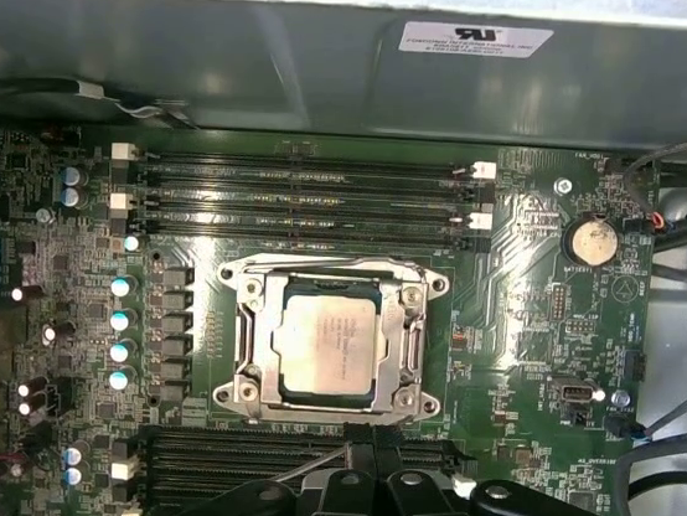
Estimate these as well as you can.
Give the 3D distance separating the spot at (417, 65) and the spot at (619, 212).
approximately 14.5 centimeters
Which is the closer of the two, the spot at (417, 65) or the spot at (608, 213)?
the spot at (417, 65)
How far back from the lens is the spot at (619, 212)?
approximately 22.0 centimeters
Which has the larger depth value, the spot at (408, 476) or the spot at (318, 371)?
the spot at (318, 371)
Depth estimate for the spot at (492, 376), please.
approximately 22.5 centimeters
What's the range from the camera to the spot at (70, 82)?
approximately 16.5 centimeters
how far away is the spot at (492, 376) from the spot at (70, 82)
approximately 20.7 centimeters
